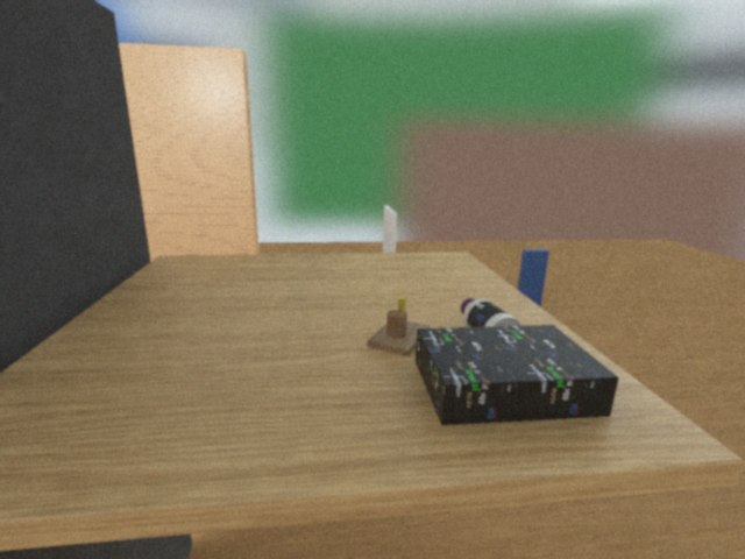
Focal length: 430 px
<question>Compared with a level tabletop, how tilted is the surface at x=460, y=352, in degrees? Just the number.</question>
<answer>0</answer>
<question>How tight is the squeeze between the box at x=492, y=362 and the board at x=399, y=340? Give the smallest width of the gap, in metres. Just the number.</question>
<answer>0.016</answer>
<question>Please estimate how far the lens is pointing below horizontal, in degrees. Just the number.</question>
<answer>18</answer>
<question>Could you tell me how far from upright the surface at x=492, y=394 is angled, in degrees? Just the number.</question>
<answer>0</answer>
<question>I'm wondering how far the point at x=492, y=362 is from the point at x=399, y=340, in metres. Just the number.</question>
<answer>0.156</answer>
